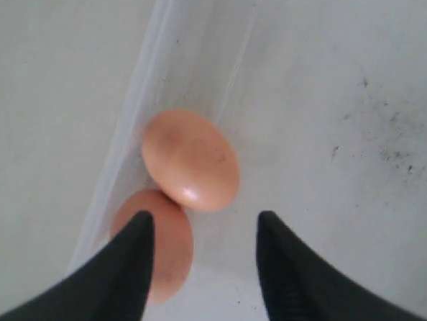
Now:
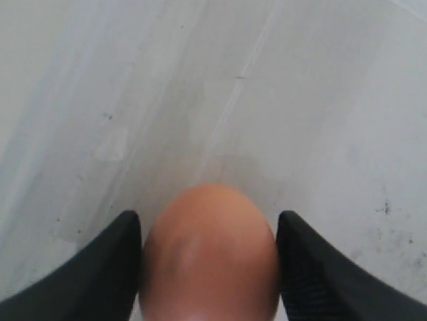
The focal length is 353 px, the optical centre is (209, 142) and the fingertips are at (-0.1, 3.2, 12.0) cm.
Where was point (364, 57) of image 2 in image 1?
out of view
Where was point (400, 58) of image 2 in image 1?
out of view
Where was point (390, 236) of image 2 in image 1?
[370, 101]
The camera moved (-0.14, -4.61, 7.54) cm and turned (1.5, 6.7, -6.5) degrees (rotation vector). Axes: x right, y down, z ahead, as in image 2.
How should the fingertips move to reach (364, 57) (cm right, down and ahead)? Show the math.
Same point in image 1: out of view, so can't triangulate
Depth ≈ 13.4 cm
Right of the camera = (x - centre x) × depth / focal length = (364 - 209) × 13.4 / 353 = 5.9 cm
Down from the camera = (y - centre y) × depth / focal length = (57 - 142) × 13.4 / 353 = -3.2 cm
From the fingertips = (right, down, depth) - fingertips = (5.9, -3.2, 13.4) - (-0.1, 3.2, 12.0) = (6.0, -6.4, 1.4) cm
Is that point where the fingertips would close? no
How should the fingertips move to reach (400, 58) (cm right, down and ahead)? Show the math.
Same point in image 1: out of view, so can't triangulate
Depth ≈ 13.6 cm
Right of the camera ≈ 7.2 cm
Down from the camera ≈ -3.2 cm
From the fingertips = (right, down, depth) - fingertips = (7.2, -3.2, 13.6) - (-0.1, 3.2, 12.0) = (7.3, -6.4, 1.6) cm
Is that point where the fingertips would close? no
